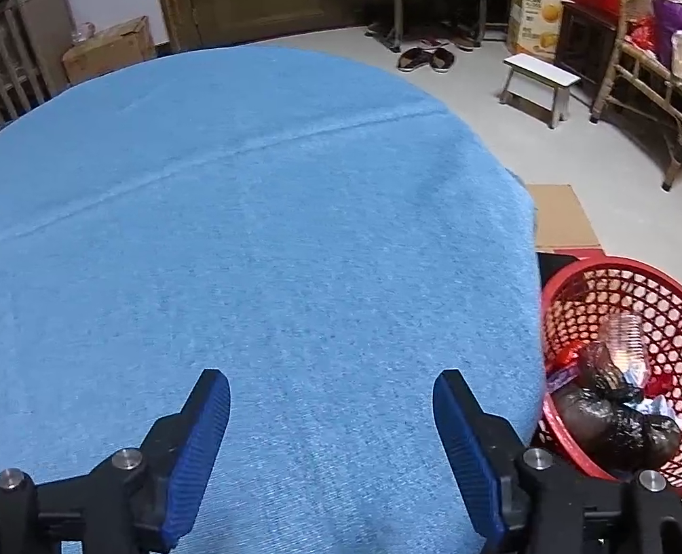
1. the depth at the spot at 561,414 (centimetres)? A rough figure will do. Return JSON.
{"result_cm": 27}
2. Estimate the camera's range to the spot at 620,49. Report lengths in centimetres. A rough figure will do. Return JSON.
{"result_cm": 128}
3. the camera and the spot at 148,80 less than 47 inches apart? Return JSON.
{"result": true}
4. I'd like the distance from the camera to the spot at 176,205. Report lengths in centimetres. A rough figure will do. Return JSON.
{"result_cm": 35}
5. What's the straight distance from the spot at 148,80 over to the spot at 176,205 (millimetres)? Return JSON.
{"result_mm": 373}
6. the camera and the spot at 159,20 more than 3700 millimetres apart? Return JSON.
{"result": false}
